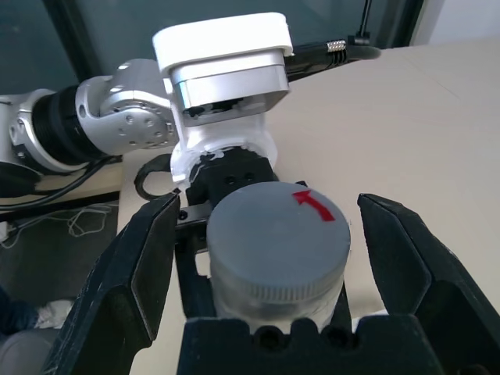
**What would you say the width of the grey cap at (278, 237) is, in inches?**
1.9 inches

**Give an estimate of the distance between the red arrow at (301, 195) and the grey cap at (278, 237). Give it in inches.**
0.9 inches

**From this vantage point, how far off is the grey cap at (278, 237), in inches?**
4.1 inches

